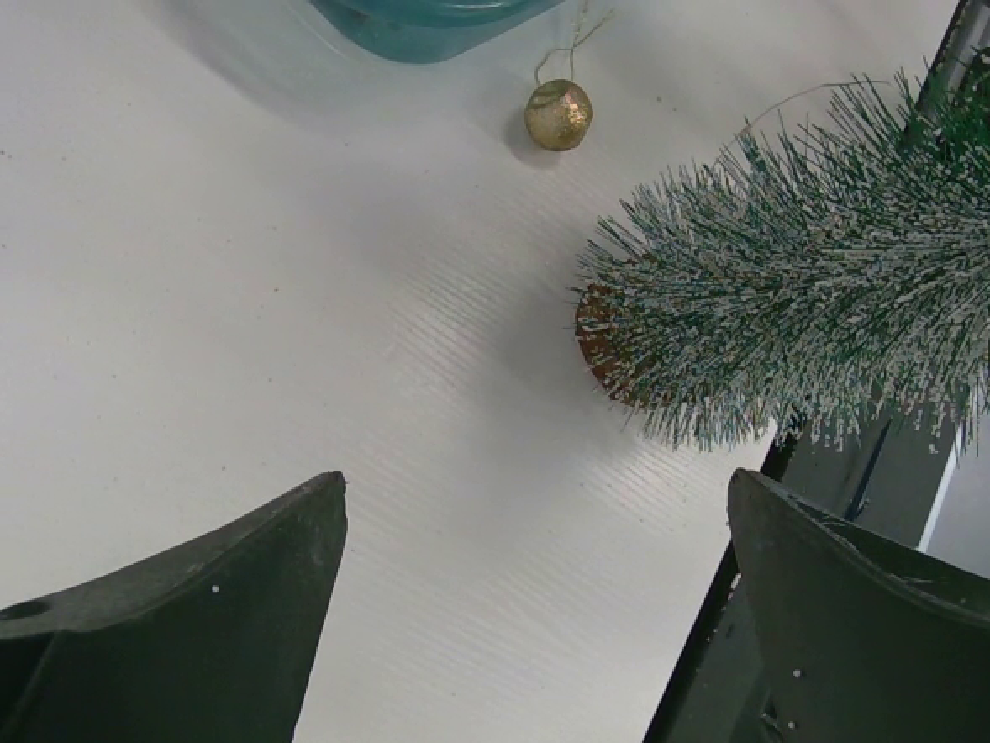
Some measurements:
How far do the fingertips need to slide left or right to match up with the tree (meters)?
Right: 0.103 m
How far am I from the small glittery gold ball, measured at the fingertips (meters)?
0.270 m
Tell me the along-axis distance from the gripper's tips to the tree. In meters, please.
0.081 m
